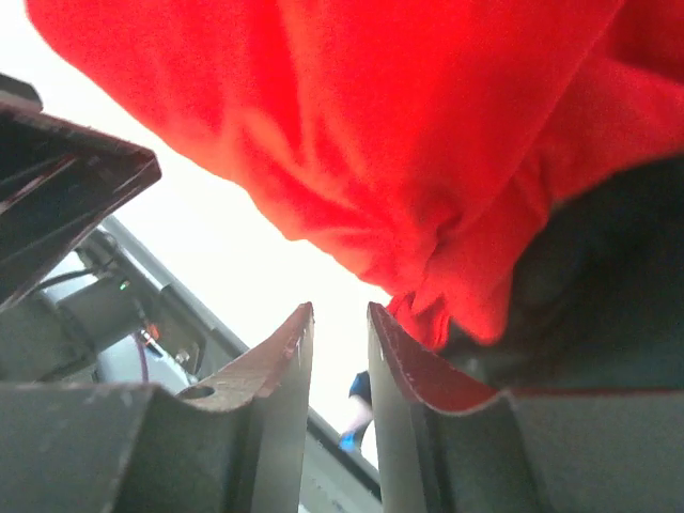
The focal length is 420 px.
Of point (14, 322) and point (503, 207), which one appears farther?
point (14, 322)

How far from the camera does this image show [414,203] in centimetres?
13.3

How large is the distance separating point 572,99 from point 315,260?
0.511 feet

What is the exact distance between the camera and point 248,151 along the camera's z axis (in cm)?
15.5

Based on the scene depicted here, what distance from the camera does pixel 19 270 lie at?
0.379 feet

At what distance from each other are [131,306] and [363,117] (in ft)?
1.196

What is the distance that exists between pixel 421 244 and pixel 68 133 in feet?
0.375

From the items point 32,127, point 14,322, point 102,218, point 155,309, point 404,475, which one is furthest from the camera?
point 155,309

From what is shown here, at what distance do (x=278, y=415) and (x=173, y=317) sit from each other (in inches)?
13.87

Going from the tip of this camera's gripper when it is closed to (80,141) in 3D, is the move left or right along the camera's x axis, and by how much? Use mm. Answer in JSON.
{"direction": "left", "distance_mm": 78}

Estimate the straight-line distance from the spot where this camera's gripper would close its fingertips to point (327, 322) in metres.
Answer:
0.117

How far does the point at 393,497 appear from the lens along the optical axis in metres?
0.084

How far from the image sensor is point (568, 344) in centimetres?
15.1

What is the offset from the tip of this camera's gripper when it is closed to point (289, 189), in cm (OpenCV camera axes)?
(-1.9, -4.5, 0.7)

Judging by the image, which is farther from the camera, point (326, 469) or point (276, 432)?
point (326, 469)

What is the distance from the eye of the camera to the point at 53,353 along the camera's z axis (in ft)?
1.121

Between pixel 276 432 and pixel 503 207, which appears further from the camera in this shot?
pixel 503 207

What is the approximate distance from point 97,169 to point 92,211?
1.4 cm

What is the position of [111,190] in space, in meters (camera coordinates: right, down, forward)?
(-0.077, -0.024, 0.137)

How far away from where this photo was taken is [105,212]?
13.7cm

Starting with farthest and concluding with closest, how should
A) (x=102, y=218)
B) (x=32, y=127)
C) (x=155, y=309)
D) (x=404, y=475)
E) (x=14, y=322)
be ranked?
(x=155, y=309), (x=14, y=322), (x=102, y=218), (x=32, y=127), (x=404, y=475)

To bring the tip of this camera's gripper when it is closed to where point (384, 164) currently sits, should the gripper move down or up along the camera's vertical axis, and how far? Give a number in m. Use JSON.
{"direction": "up", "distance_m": 0.048}

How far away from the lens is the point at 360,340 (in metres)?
0.255

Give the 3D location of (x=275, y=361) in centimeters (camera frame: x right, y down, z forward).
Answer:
(-1.5, 2.2, 9.0)

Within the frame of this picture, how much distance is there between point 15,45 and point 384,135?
377 millimetres

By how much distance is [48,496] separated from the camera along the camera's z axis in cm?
2.8

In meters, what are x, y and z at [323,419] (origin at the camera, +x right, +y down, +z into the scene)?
(-0.016, 0.126, 0.332)
